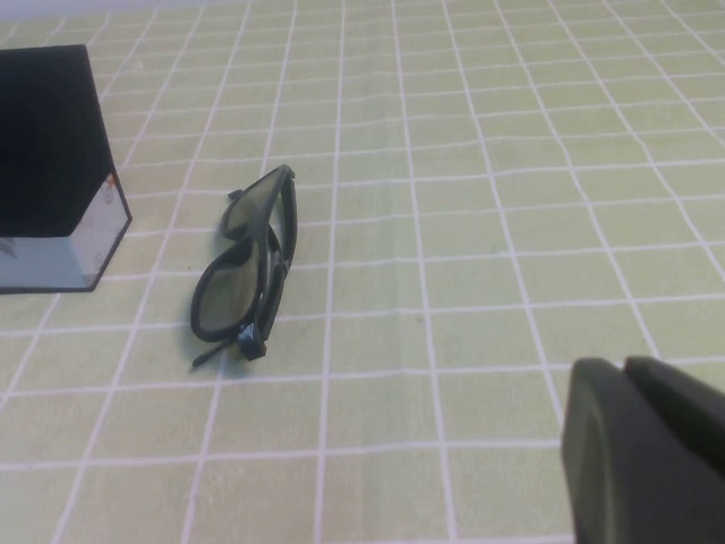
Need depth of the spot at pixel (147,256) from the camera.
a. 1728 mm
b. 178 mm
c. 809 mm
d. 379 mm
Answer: d. 379 mm
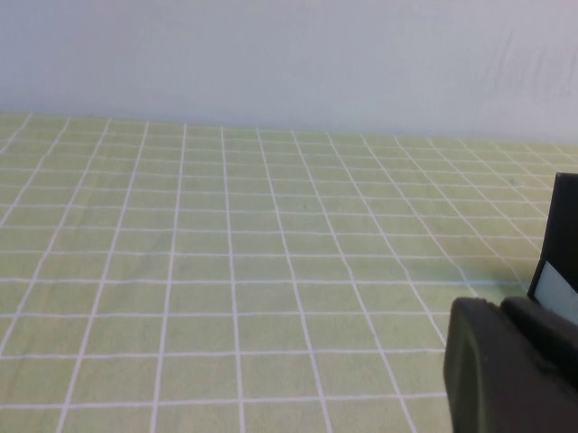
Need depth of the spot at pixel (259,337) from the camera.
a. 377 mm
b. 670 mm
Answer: a. 377 mm
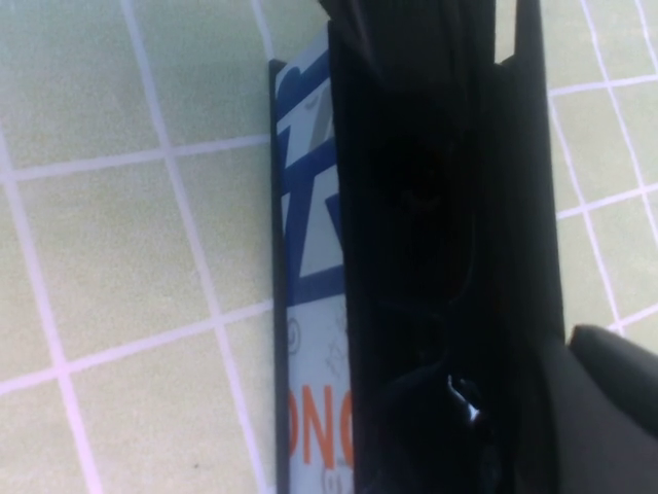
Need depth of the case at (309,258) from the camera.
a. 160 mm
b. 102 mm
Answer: a. 160 mm
